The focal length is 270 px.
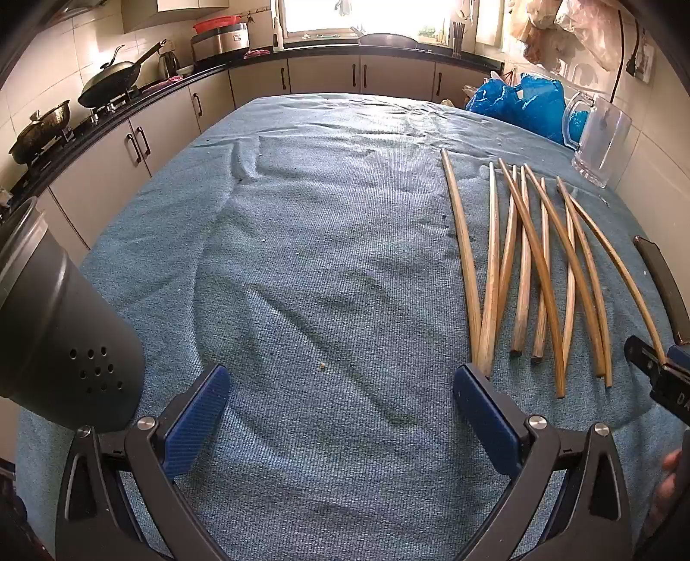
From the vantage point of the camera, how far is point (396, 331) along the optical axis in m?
0.126

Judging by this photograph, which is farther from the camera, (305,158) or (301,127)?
(301,127)

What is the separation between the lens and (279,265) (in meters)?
0.150

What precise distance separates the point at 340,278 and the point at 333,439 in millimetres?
83

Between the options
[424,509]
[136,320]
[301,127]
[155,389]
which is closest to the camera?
[424,509]

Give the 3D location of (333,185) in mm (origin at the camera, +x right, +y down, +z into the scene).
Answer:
(-8, -82, 199)

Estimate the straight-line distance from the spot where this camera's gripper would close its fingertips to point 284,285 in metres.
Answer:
0.049

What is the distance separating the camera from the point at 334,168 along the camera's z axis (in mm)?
215

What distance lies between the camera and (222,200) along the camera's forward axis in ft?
0.628

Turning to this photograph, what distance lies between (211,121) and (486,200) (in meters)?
1.418

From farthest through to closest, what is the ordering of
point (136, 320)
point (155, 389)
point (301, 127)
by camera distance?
point (301, 127), point (136, 320), point (155, 389)

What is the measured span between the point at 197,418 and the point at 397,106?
0.451 metres

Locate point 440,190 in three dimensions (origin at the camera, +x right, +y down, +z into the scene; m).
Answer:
(0.080, -0.080, 0.197)

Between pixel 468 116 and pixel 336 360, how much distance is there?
451mm

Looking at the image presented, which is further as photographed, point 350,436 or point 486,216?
point 486,216

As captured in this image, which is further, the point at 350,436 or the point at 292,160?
the point at 292,160

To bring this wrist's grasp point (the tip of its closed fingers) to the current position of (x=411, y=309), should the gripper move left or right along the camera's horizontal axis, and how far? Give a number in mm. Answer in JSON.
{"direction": "right", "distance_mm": 35}

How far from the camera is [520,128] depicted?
0.348 m

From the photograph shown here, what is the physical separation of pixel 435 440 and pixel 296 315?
0.089 m

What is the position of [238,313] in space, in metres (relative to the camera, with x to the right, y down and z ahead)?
(-0.055, 0.013, 0.131)

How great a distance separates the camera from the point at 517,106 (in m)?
0.447

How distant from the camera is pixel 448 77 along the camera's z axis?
36.00 inches

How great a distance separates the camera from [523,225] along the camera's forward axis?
0.557 ft

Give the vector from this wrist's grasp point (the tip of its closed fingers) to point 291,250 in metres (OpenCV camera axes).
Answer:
(-0.031, -0.058, 0.026)

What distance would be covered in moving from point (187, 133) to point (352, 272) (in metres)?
1.266

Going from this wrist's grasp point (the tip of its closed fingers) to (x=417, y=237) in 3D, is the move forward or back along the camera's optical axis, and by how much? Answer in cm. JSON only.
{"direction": "forward", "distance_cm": 3.3}

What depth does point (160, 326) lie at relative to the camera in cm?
12.5
